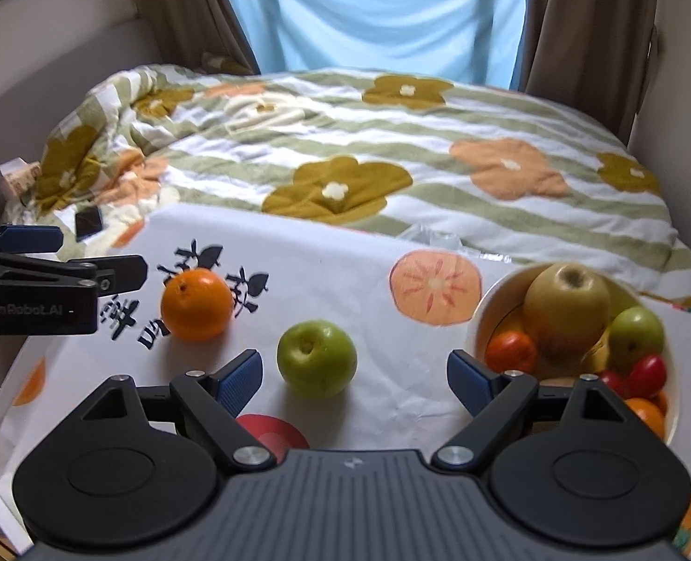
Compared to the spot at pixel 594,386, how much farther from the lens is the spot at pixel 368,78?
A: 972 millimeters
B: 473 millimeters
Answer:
A: 972 millimeters
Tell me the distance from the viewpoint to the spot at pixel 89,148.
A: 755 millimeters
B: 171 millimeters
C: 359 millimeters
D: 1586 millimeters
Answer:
A: 755 millimeters
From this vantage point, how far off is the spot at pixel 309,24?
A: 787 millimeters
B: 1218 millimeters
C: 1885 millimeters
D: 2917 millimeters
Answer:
B: 1218 millimeters
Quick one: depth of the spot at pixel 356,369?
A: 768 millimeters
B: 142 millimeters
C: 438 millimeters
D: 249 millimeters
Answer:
D: 249 millimeters
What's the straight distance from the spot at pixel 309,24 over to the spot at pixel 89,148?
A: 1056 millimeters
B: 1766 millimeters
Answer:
A: 1056 millimeters
